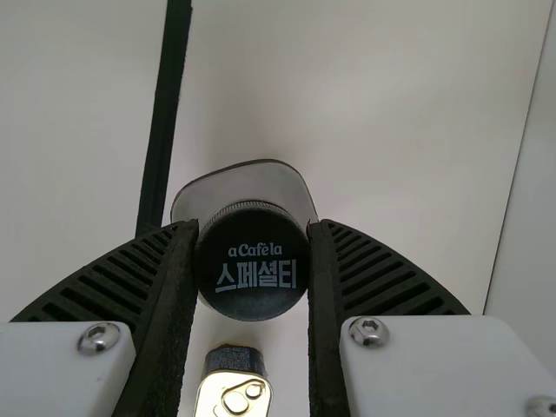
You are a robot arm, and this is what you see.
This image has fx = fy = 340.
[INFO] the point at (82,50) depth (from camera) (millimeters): 260
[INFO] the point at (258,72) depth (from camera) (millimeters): 274
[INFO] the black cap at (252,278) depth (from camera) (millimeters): 108
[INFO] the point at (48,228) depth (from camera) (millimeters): 270
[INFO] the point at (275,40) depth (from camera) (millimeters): 273
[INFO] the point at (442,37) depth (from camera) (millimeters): 286
